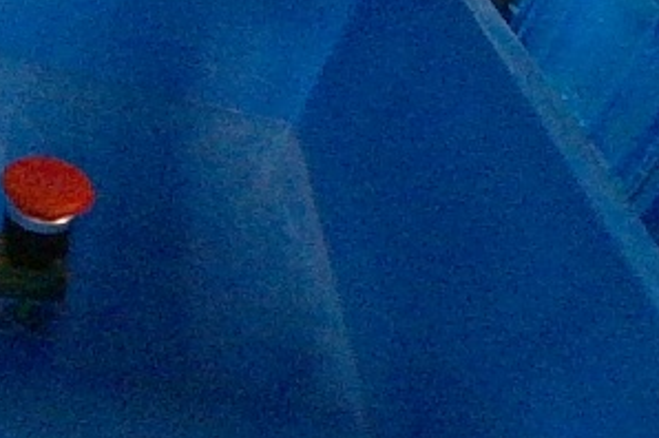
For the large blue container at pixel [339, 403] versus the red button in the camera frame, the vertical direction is down.
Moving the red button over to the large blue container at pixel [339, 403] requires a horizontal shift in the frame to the right.
